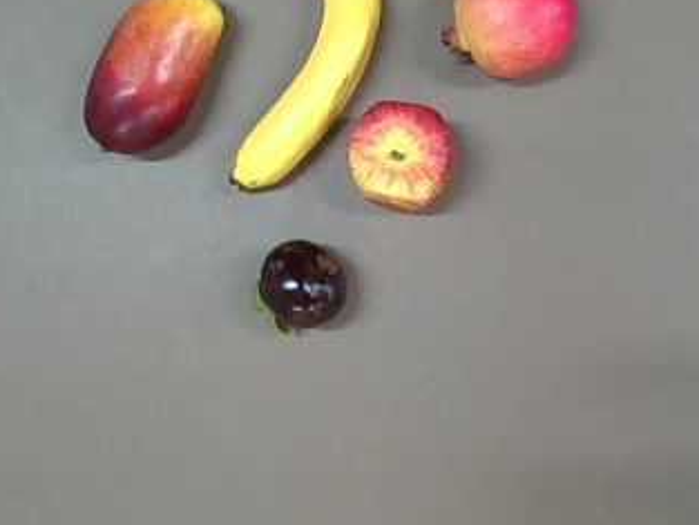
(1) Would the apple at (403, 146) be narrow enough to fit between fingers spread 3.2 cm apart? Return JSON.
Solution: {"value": false}
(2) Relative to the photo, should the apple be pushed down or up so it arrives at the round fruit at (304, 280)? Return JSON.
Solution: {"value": "down"}
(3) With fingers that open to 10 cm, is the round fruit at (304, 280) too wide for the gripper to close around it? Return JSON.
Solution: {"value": false}
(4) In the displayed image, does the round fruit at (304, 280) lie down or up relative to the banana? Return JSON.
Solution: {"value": "down"}
